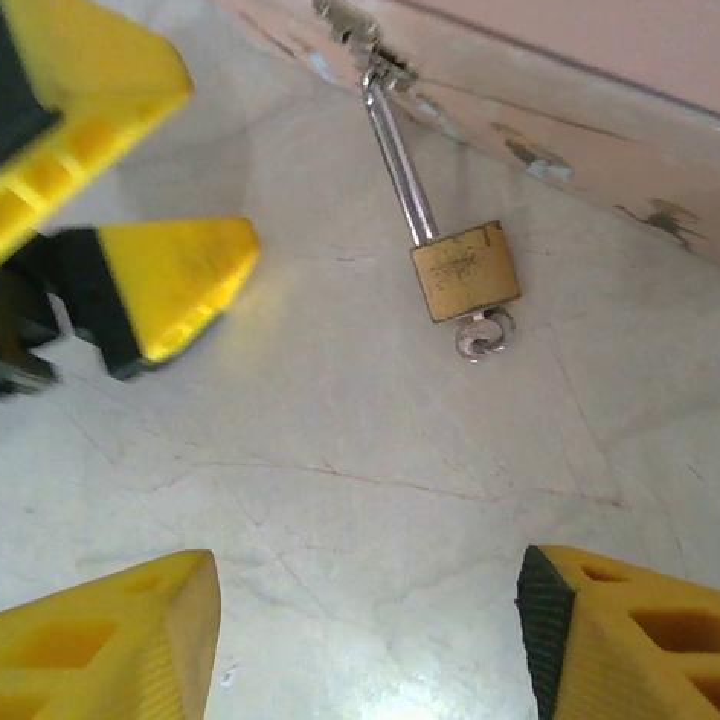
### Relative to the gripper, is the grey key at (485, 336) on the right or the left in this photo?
right

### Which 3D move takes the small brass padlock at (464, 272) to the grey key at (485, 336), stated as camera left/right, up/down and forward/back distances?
right: 0.4 inches, down: 0.8 inches, forward: 0.4 inches

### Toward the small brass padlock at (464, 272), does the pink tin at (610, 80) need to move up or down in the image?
down

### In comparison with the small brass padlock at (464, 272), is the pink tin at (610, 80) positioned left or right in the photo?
right

